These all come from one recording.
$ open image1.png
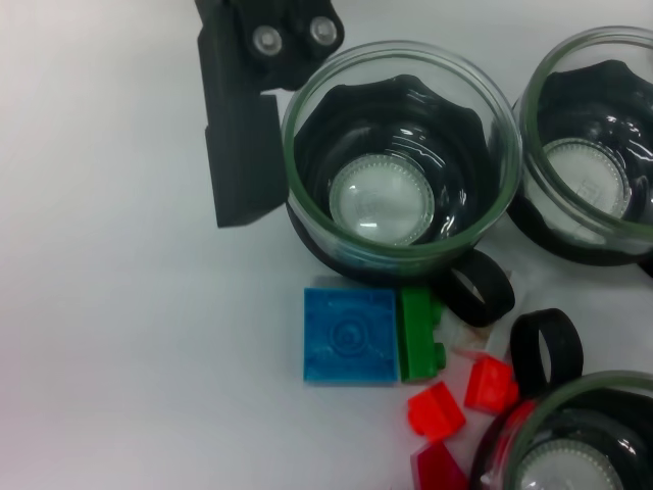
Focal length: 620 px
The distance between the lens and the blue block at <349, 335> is 213 millimeters.
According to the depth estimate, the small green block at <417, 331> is 213 millimeters from the camera.
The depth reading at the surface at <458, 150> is 224 millimeters.
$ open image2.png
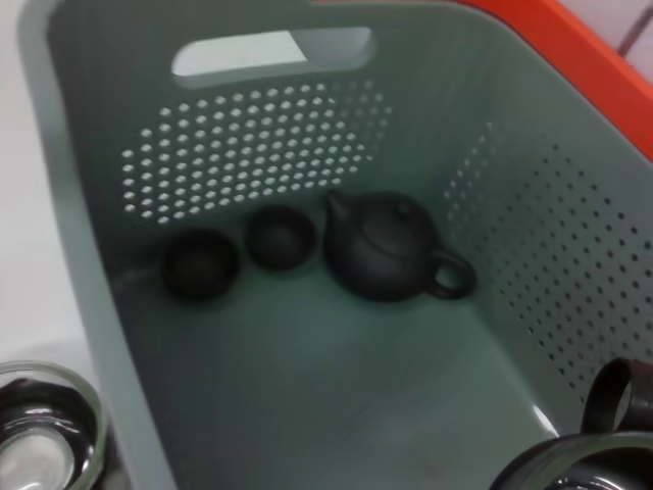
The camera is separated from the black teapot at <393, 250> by 394 millimeters.
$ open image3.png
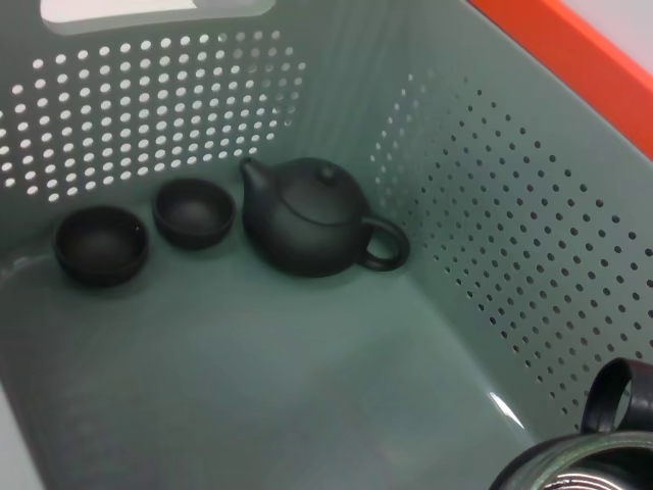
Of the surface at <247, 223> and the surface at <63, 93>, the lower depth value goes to the surface at <63, 93>.
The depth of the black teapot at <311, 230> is 363 millimeters.
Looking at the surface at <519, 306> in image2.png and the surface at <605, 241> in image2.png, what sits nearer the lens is the surface at <605, 241> in image2.png.
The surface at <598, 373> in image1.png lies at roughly 188 millimeters from the camera.
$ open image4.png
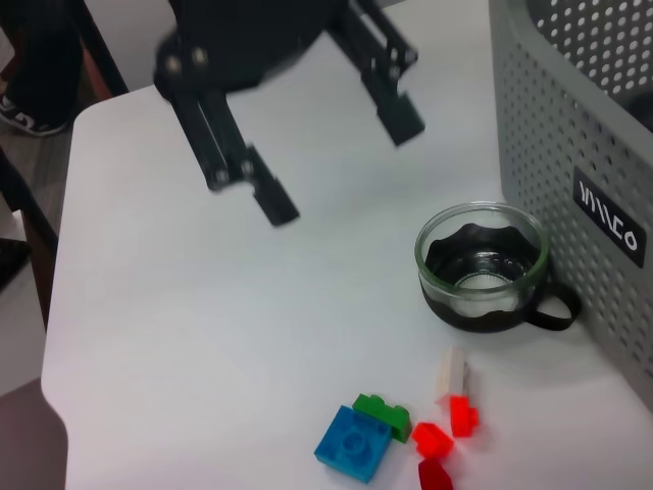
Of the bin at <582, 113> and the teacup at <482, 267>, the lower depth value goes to the bin.
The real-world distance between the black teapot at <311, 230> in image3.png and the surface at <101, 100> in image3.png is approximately 131 millimeters.
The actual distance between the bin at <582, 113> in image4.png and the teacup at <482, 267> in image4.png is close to 152 millimeters.
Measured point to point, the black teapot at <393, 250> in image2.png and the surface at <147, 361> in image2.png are 163 millimeters apart.
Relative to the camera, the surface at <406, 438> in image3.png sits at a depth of 339 millimeters.
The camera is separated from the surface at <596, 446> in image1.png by 203 millimeters.
